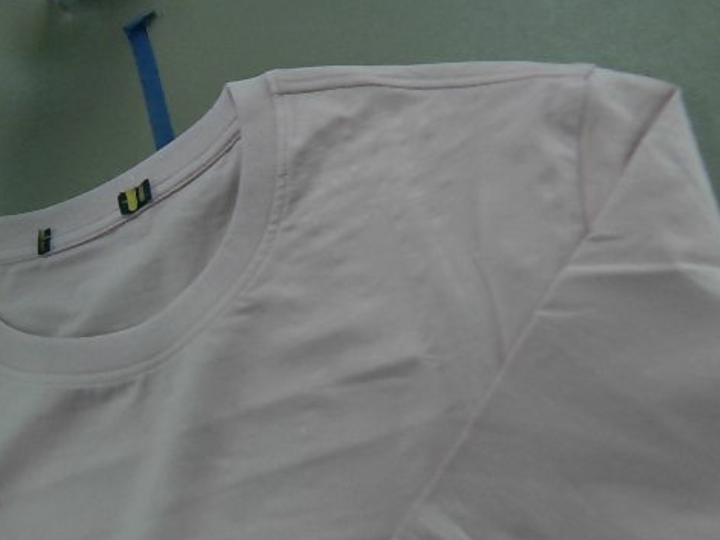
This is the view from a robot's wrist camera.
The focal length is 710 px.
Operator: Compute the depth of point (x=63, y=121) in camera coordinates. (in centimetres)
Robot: 34.2
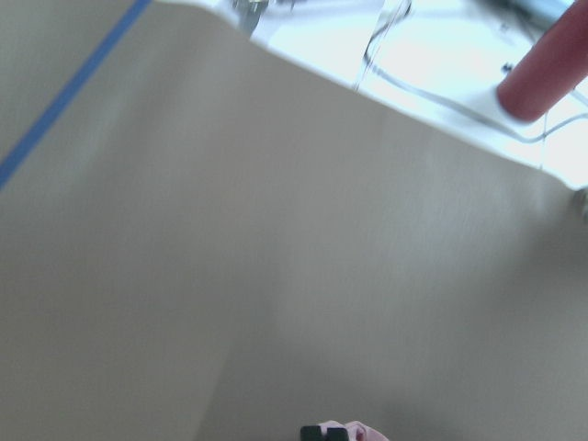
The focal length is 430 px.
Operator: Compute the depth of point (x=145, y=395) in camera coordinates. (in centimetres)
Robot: 21.6
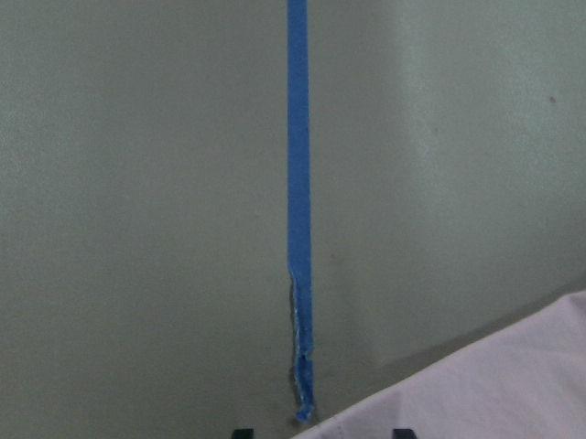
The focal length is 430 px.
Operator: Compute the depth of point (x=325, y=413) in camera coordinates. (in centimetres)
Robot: 16.5
